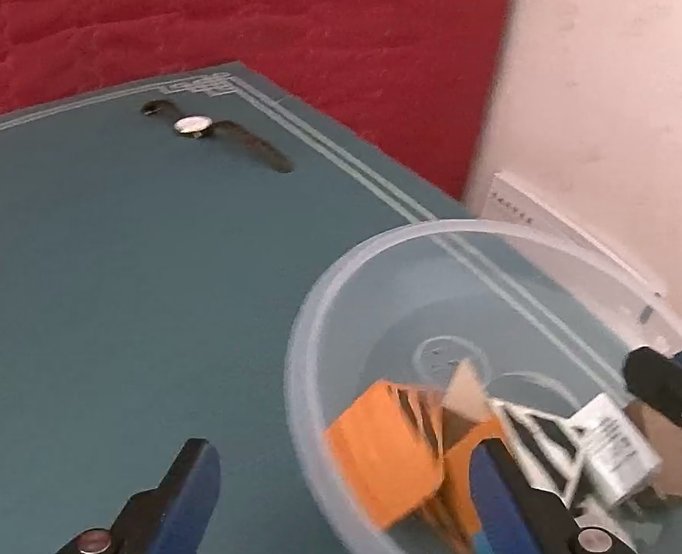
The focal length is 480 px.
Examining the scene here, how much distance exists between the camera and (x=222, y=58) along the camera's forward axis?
52.3 cm

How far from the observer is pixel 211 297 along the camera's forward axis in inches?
9.29

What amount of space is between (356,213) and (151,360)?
16.6 centimetres

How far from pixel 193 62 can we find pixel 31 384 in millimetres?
444

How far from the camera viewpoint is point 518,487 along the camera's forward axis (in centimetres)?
8.6

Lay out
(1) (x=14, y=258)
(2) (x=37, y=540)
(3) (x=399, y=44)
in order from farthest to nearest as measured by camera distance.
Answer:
(3) (x=399, y=44), (1) (x=14, y=258), (2) (x=37, y=540)

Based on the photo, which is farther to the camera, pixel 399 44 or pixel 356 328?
pixel 399 44

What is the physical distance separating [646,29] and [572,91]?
0.182m

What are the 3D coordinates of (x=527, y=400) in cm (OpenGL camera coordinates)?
(8.8, -5.7, -20.7)

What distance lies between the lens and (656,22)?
1.723ft

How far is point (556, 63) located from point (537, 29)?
0.072m

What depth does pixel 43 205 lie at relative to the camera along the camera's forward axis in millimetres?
283

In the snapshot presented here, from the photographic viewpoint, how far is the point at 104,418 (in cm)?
17.5

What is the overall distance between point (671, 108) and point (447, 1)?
1.234 ft

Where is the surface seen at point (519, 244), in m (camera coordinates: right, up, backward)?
(0.102, 0.020, -0.262)

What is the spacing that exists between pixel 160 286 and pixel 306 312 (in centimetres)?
9.5

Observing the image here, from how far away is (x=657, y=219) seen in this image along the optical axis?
636 millimetres

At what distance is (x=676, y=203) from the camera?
0.600 m

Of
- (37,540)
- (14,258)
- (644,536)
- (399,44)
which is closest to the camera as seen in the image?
(37,540)

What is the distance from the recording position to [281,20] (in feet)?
1.744

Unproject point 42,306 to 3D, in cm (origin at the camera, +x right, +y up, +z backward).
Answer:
(-15.6, -1.2, -21.6)

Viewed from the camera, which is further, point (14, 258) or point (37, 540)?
point (14, 258)

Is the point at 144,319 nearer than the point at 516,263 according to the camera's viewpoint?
Yes
